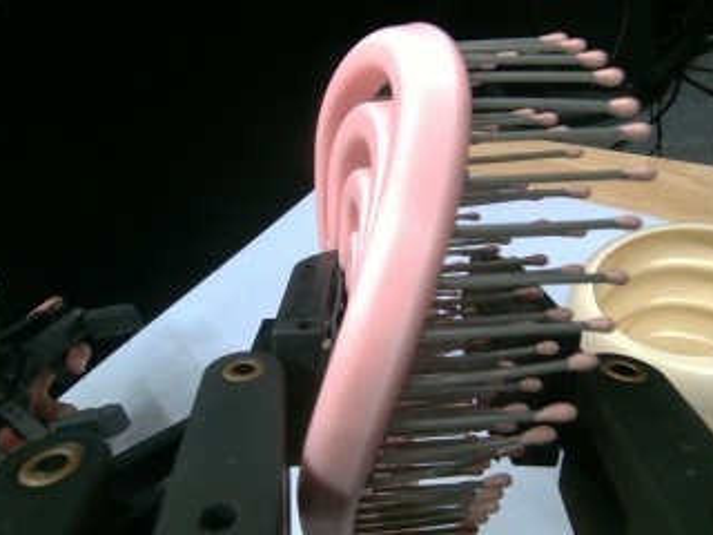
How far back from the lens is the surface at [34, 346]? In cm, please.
35.1 cm.
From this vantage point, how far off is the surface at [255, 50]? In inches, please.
44.4 in.
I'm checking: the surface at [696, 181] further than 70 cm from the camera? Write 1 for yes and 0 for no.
0
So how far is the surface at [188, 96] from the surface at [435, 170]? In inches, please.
44.7 in.
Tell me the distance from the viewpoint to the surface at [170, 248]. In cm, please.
113.9 cm.
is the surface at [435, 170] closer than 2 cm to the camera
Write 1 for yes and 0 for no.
0
